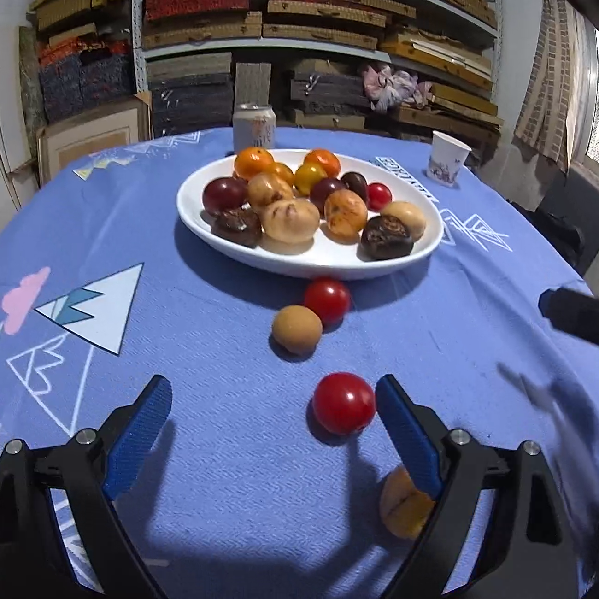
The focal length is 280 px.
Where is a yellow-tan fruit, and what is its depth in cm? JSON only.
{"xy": [403, 508], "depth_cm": 8.2}
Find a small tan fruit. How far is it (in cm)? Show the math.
Pixel: (296, 329)
Endpoints: (273, 319), (319, 341)
Size in pixels = √((319 - 273)² + (341 - 319)²) = 51 px
Physical size ≈ 2.9 cm
Distance from the camera = focal length · physical size / size in pixels = 280 · 2.9 / 51 = 15.9 cm
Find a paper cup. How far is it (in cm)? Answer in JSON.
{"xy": [449, 157], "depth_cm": 35.8}
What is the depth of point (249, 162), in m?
0.29
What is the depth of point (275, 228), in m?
0.21
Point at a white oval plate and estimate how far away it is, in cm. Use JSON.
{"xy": [424, 251], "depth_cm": 18.4}
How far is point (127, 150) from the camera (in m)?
0.47
